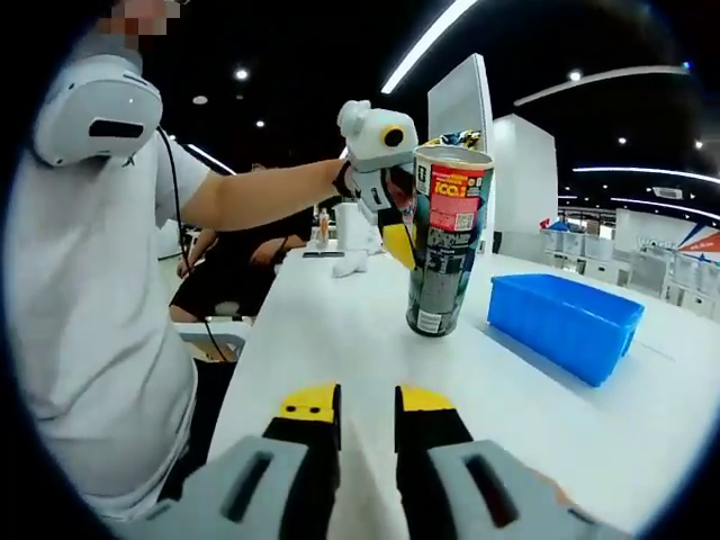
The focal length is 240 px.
To fit around the can seen at (453,174), the fingers should spread 5.9cm.
Seen from the camera, the can seen at (453,174) lies at a depth of 15.0cm.
The distance from the camera to the blue plastic box comes out to 23.6cm.
